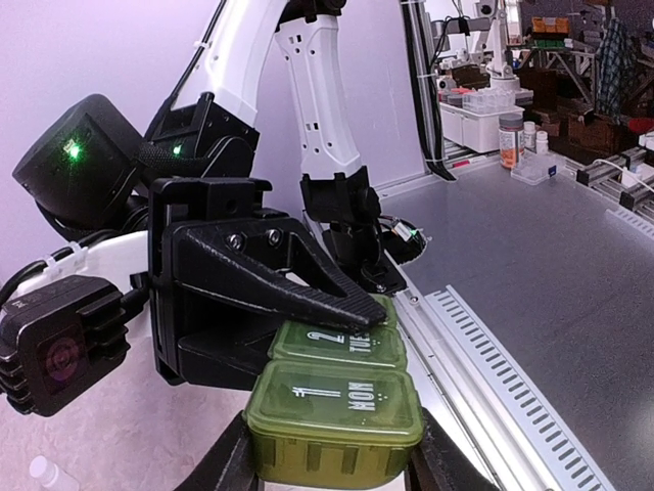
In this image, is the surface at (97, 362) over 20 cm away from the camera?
Nope.
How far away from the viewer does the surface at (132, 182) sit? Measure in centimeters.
19.0
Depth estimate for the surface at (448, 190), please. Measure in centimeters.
65.3
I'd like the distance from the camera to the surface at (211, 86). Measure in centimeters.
23.6
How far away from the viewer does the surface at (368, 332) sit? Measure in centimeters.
11.3
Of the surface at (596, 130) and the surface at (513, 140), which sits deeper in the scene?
surface at (596, 130)
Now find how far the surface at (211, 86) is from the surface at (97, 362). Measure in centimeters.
20.5
